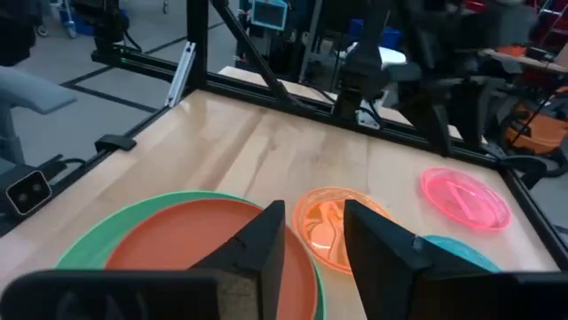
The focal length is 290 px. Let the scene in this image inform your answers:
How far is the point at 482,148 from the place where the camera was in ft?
2.170

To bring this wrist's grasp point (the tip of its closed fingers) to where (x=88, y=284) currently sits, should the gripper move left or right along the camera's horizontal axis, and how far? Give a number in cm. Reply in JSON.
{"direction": "left", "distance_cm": 3.5}

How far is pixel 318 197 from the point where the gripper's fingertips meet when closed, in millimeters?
357

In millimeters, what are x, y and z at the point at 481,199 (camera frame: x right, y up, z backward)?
(369, -71, -536)

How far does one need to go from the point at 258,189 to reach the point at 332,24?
2.691 metres

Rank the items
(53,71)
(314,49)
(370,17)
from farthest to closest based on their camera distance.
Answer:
(314,49) → (53,71) → (370,17)

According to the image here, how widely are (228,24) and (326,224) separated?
44.7 centimetres

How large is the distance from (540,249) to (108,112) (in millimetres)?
2324

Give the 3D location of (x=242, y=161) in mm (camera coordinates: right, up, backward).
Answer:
(-75, 1, -506)

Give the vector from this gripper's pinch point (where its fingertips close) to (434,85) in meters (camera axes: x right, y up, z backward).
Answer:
(0.138, 0.094, -0.175)

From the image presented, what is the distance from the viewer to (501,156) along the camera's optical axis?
0.637 m

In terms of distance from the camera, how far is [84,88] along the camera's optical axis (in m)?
2.217

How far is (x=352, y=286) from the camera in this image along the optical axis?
349 millimetres

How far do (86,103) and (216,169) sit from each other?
2102 mm

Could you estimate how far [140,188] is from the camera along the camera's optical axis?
1.356 ft

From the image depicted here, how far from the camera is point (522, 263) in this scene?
0.430 m

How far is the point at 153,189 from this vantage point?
41.7 cm

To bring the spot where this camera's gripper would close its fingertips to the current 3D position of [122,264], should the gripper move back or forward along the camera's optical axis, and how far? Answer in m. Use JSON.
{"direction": "forward", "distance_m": 0.156}

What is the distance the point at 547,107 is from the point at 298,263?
10.363 feet

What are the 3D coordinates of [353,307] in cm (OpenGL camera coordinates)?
(7.8, -16.7, -32.9)

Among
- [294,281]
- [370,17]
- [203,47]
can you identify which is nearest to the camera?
[294,281]

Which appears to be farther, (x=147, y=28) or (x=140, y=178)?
(x=147, y=28)

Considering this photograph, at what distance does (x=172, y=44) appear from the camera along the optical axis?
3.274 metres

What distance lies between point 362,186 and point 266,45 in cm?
249.9

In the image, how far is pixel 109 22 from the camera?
0.667 m

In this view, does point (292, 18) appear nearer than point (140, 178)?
No

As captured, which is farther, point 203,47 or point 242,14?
point 242,14
